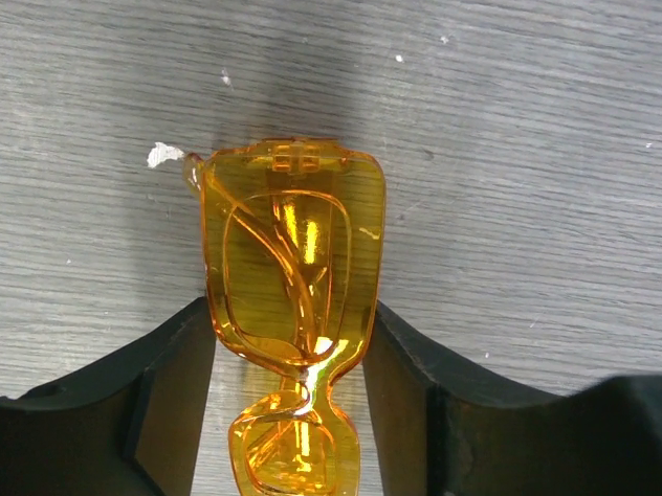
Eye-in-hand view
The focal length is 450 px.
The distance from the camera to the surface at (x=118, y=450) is 0.067 meters.
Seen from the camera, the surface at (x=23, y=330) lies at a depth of 0.144 meters.
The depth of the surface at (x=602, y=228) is 0.151 meters.
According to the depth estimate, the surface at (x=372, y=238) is 0.115 meters from the camera.
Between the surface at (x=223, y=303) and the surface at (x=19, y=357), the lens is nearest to the surface at (x=223, y=303).
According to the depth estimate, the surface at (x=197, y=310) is 0.127 meters from the camera.
